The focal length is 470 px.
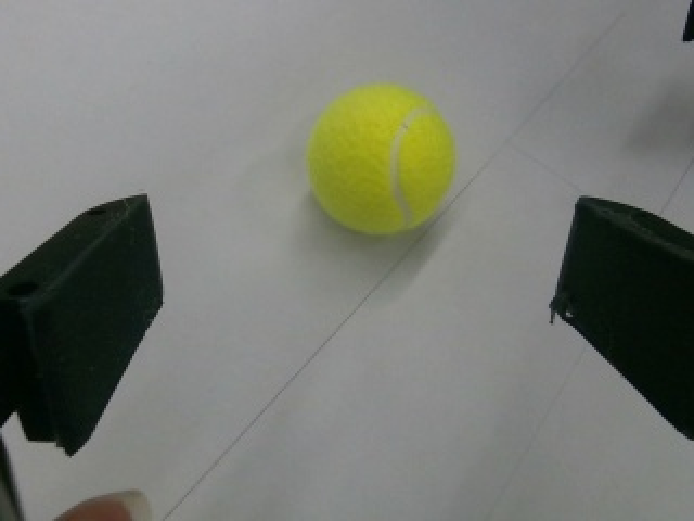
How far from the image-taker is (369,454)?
183 millimetres

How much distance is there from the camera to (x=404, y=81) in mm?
297

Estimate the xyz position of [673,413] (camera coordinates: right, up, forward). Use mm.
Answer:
(50, -23, 73)

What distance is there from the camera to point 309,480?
175 millimetres

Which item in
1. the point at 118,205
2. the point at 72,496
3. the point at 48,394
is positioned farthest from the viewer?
the point at 72,496

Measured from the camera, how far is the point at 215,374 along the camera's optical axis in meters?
0.188

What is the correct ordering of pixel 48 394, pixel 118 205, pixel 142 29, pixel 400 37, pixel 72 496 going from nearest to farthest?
pixel 48 394
pixel 118 205
pixel 72 496
pixel 142 29
pixel 400 37

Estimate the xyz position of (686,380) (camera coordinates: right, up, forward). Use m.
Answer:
(0.050, -0.018, 0.071)

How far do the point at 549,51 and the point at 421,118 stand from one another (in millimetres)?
206

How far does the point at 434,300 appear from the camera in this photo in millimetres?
222

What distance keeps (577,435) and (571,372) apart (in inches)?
1.08

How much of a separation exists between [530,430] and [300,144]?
0.179 meters

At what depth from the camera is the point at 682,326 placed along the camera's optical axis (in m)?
0.071

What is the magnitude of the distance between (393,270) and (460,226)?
0.047m

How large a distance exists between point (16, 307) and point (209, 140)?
204mm

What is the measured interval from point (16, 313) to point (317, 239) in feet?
0.564

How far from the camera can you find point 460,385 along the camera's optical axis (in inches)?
8.01

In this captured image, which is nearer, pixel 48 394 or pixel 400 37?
pixel 48 394

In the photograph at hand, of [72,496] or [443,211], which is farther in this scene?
[443,211]

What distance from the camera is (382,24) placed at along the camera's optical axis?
32.5 cm

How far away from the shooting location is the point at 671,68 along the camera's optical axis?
34.8 cm

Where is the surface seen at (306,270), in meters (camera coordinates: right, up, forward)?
(-0.019, -0.005, 0.219)
